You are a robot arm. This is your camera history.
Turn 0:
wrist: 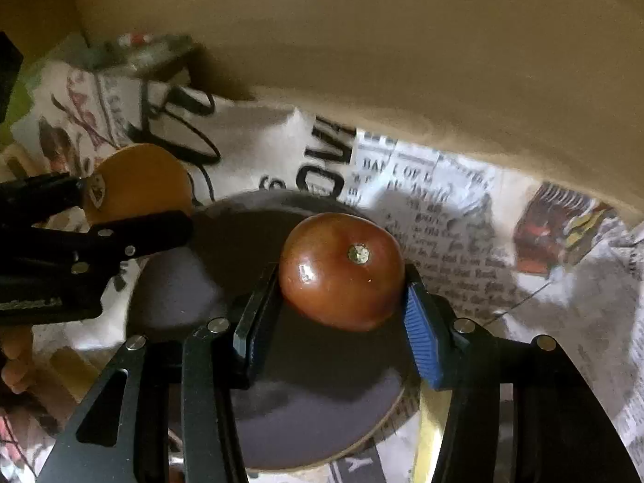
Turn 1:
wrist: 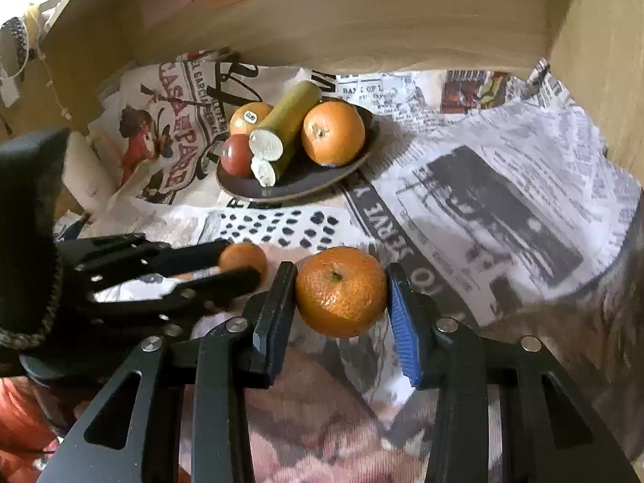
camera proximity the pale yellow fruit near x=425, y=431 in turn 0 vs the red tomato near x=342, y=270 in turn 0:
The red tomato
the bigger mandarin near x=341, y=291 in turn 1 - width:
3.4 cm
